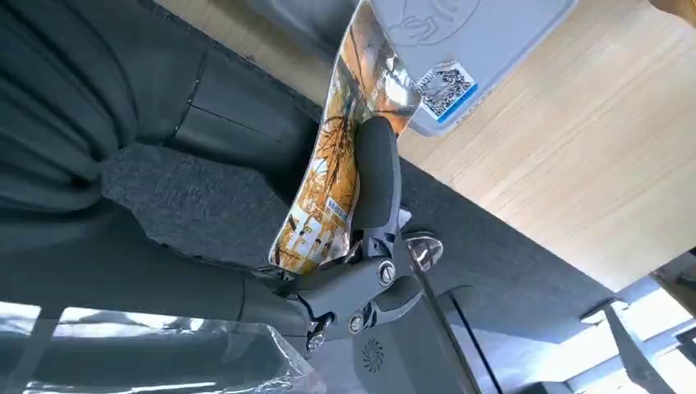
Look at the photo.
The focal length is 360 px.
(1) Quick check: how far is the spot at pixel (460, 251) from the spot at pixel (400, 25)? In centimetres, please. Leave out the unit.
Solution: 176.7
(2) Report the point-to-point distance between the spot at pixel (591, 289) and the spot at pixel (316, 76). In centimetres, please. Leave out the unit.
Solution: 322.3
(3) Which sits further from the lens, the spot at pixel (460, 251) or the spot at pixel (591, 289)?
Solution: spot at pixel (591, 289)
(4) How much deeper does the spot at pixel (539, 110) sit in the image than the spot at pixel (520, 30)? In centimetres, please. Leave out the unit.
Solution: 7.4
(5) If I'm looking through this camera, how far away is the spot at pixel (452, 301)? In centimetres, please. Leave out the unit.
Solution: 215.9
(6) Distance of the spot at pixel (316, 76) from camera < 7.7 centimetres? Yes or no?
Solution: no
